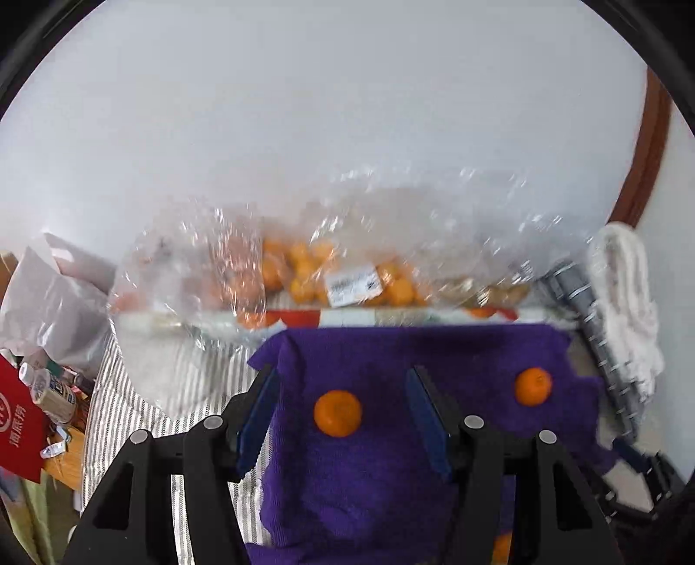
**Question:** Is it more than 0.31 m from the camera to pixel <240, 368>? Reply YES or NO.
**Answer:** NO.

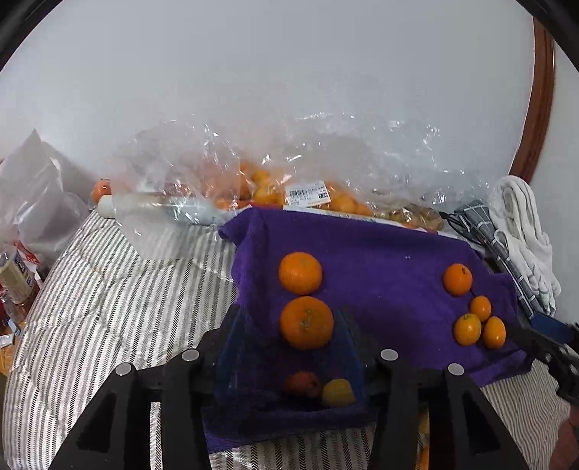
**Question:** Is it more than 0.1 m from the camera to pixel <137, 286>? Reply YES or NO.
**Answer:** YES.

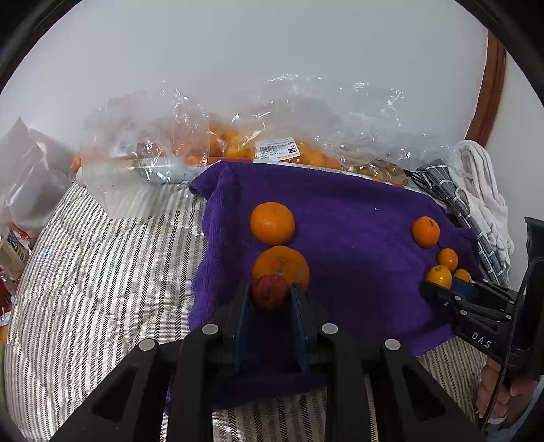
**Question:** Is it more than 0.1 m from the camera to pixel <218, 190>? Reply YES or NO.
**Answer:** YES.

